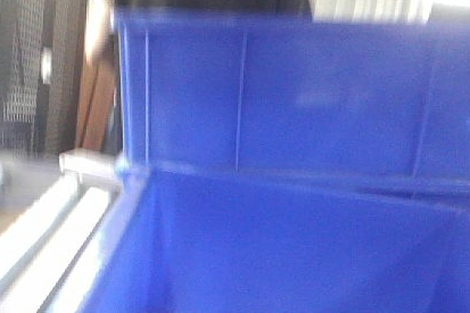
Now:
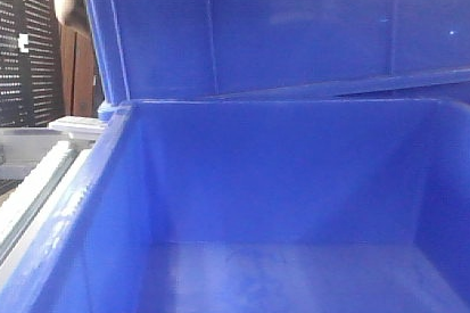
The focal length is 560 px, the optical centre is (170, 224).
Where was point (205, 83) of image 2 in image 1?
[225, 155]
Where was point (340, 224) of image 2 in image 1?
out of view
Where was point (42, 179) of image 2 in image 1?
[46, 218]
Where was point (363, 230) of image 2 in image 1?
out of view
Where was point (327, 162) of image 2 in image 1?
[337, 253]
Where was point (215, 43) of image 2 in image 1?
[242, 119]
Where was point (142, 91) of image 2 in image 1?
[162, 154]
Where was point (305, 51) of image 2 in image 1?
[330, 140]
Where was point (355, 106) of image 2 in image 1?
[374, 203]
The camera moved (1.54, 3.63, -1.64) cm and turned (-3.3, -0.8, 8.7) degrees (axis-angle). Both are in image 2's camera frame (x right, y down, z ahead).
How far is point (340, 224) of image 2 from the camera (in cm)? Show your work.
In image 1: out of view, so can't triangulate
Depth ≈ 62.8 cm
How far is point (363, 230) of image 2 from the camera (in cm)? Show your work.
In image 1: out of view, so can't triangulate
Depth ≈ 62.9 cm
